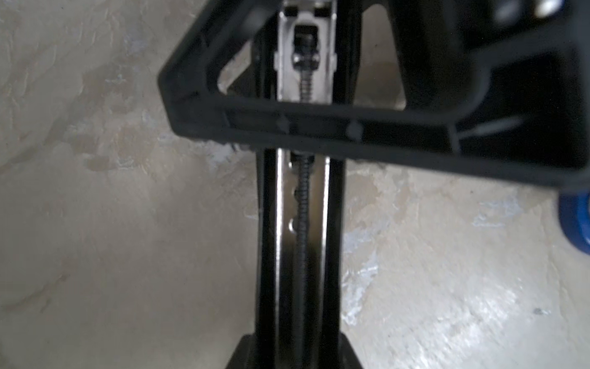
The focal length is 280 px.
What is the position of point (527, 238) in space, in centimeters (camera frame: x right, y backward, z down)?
(10.8, -13.2, 2.3)

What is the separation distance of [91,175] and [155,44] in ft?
0.222

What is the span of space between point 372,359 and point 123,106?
0.163 metres

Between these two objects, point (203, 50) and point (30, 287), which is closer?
point (203, 50)

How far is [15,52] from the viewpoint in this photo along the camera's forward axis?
0.141 m

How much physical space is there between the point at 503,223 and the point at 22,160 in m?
0.233

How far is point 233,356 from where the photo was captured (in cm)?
8.0

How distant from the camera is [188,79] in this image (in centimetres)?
6.7

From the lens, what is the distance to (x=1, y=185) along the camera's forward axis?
13.6 centimetres

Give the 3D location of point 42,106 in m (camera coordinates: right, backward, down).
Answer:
(-0.125, -0.139, -0.036)

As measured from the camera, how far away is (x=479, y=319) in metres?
0.130

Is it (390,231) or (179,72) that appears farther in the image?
(390,231)

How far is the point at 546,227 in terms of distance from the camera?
0.435ft

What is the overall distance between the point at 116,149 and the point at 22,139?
0.155ft

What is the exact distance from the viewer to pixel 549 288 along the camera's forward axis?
0.428 ft

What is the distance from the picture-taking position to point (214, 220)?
0.134 meters

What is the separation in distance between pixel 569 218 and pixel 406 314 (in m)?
0.084

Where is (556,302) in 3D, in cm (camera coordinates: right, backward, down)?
(12.0, -13.0, 5.1)

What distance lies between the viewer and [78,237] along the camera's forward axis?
0.440 feet

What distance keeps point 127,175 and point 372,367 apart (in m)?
0.143

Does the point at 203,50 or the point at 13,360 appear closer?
the point at 203,50
